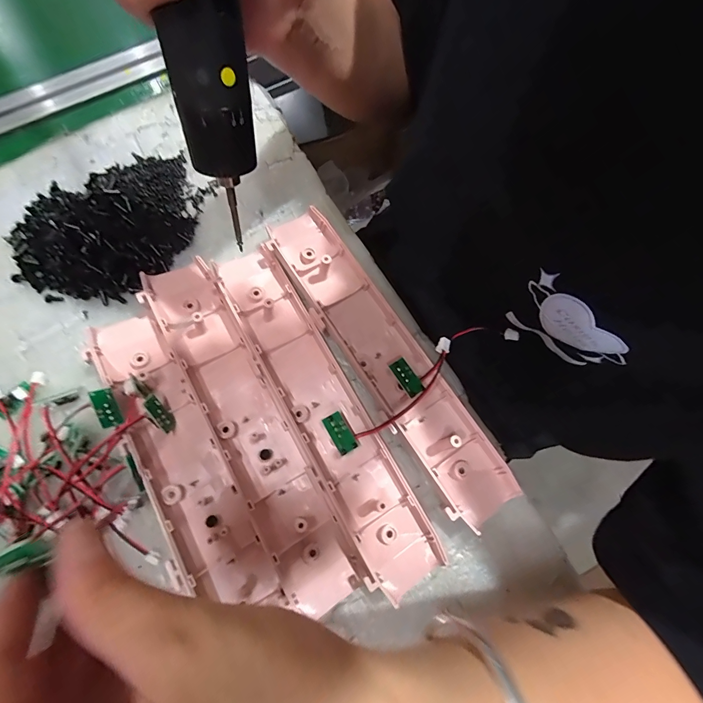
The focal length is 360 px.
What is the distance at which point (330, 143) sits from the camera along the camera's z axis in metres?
0.979

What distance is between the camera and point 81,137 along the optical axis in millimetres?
335

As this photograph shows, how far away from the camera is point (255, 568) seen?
0.247 meters

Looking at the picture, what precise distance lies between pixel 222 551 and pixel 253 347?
144 millimetres

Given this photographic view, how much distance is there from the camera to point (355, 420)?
0.271 metres

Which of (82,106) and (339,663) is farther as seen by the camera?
(82,106)

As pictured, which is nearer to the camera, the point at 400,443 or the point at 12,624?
the point at 12,624

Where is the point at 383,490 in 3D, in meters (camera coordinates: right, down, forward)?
(0.023, 0.102, 0.262)

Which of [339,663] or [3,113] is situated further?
[3,113]

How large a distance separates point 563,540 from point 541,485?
0.475 ft

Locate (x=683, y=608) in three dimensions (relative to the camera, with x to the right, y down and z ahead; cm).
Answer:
(14.7, 11.4, 15.8)

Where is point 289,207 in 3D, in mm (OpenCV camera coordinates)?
(-56, -129, 321)

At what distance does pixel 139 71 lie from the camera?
36.7cm

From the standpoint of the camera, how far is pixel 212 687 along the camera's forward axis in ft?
0.305

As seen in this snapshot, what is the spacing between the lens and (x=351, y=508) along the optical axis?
25.9 centimetres

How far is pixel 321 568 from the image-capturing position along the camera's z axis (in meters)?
0.243

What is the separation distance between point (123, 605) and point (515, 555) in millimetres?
248

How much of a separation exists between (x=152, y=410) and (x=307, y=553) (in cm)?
14.8

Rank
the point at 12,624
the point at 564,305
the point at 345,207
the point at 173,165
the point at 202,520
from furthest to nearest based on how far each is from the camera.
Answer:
the point at 345,207
the point at 173,165
the point at 202,520
the point at 564,305
the point at 12,624

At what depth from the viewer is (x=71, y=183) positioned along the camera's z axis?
32.1cm

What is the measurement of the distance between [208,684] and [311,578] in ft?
0.526

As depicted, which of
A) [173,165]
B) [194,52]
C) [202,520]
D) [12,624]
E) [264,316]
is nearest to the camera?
[12,624]

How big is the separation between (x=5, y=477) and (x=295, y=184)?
0.317 m
